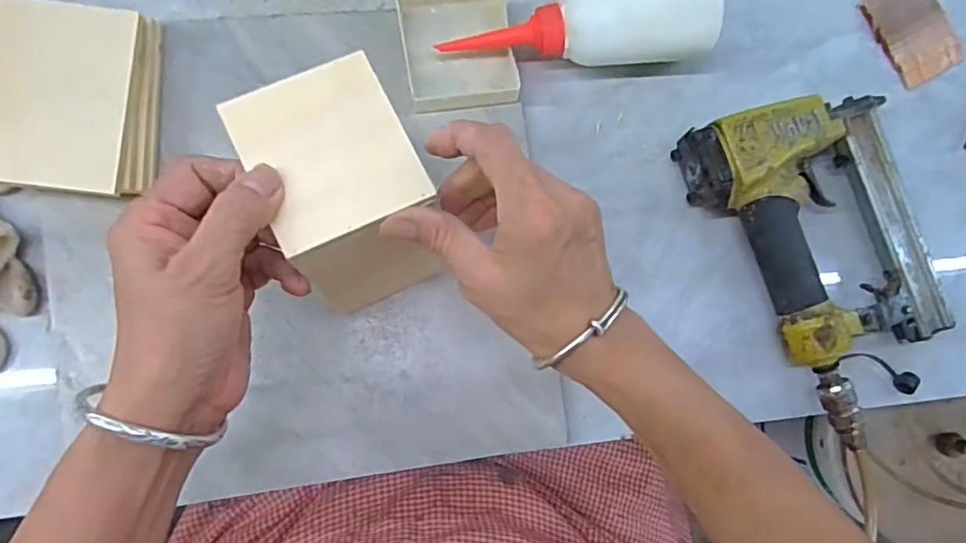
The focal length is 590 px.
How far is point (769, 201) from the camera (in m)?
0.378
